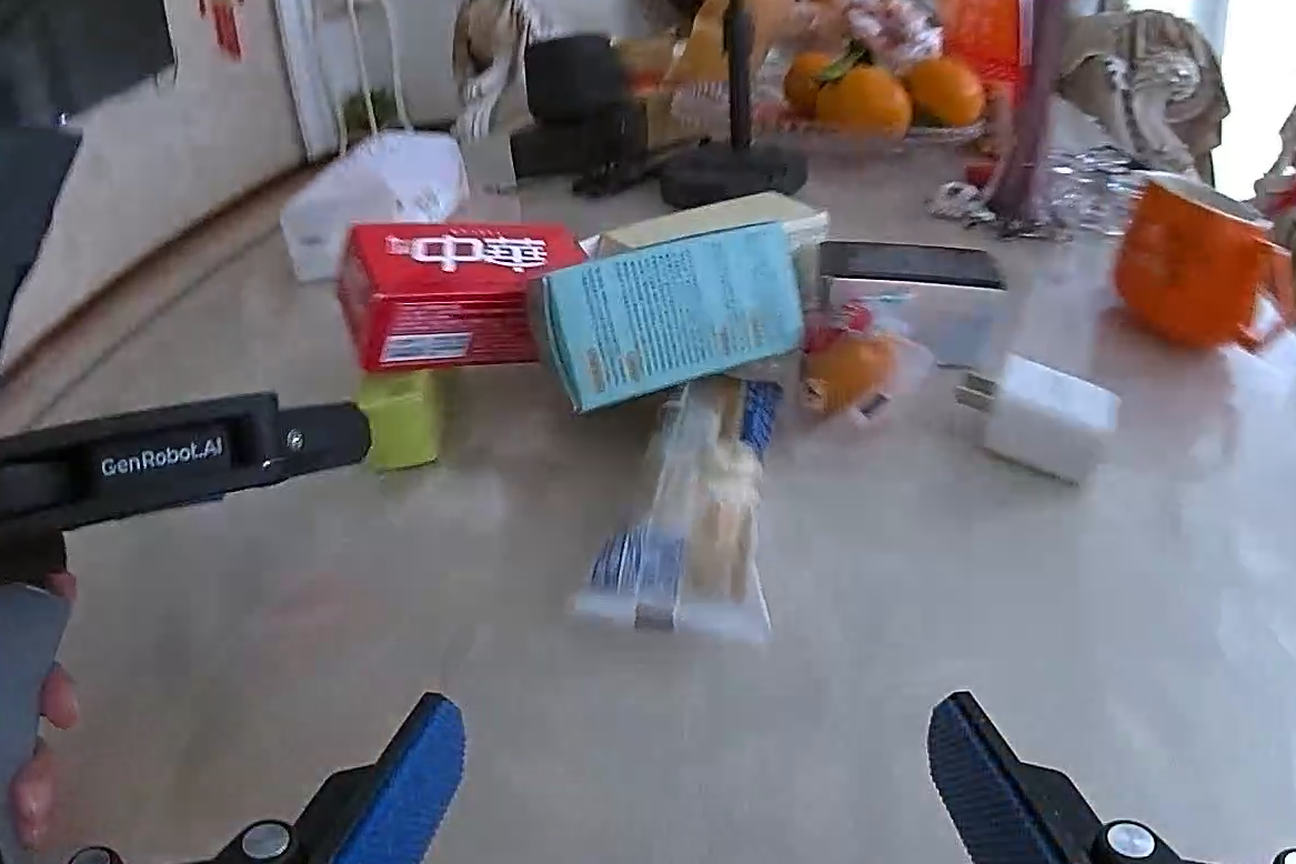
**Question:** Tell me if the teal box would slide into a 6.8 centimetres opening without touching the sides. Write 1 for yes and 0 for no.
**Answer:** 1

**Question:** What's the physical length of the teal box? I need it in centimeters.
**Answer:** 8 centimetres

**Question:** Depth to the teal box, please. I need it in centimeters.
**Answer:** 20 centimetres

